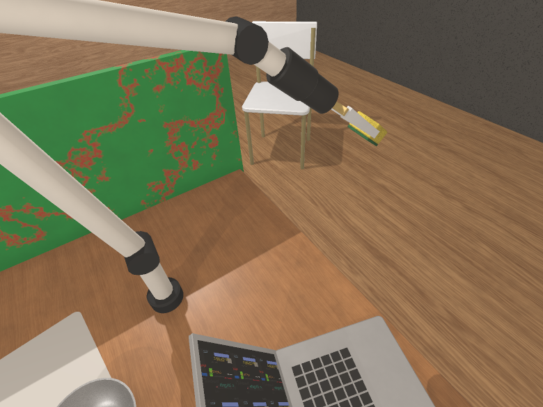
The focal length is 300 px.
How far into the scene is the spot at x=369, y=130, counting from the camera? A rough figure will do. 60 centimetres
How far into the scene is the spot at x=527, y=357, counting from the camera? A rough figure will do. 124 centimetres
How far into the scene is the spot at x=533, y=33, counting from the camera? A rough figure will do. 207 centimetres
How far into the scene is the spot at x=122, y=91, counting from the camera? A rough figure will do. 66 centimetres
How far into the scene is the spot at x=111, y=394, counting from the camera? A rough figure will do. 52 centimetres
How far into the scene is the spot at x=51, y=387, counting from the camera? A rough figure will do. 55 centimetres
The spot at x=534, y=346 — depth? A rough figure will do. 127 centimetres
